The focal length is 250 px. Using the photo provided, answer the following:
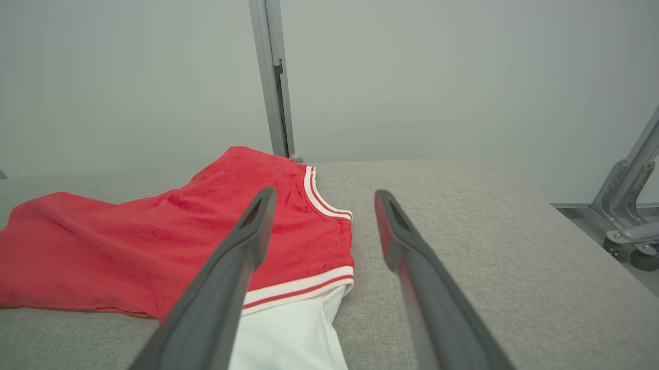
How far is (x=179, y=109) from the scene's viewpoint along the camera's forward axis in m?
0.666

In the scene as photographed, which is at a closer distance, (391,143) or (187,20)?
(187,20)

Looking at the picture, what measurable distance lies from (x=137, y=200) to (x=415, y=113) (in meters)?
0.625

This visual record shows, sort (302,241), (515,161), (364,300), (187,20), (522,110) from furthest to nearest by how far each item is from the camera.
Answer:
(515,161) → (522,110) → (187,20) → (302,241) → (364,300)

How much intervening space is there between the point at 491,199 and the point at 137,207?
46.2cm

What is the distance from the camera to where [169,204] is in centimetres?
30.8

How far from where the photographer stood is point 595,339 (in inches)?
7.24

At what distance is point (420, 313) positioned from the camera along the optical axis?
0.066 metres

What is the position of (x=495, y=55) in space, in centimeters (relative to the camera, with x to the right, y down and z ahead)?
(39.5, -29.8, 58.8)

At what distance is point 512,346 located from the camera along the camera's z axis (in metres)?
0.182

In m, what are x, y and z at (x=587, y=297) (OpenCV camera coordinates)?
(0.235, 0.106, 0.215)

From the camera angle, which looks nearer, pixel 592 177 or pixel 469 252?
pixel 469 252

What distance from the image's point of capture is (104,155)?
73.8 centimetres

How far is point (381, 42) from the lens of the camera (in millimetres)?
580

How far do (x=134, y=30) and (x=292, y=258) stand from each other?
68.4 cm

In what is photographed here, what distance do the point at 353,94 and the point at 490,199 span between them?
422mm

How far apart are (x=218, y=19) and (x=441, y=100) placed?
0.569m

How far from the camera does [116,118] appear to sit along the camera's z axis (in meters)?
0.679

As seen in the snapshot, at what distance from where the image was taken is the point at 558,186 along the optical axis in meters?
0.776

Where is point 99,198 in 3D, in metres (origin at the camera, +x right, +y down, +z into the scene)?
(-0.336, 0.026, 0.358)

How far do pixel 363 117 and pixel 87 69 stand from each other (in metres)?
0.717

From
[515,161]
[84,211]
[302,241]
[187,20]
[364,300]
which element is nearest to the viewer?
[364,300]

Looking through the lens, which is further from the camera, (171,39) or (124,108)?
(124,108)
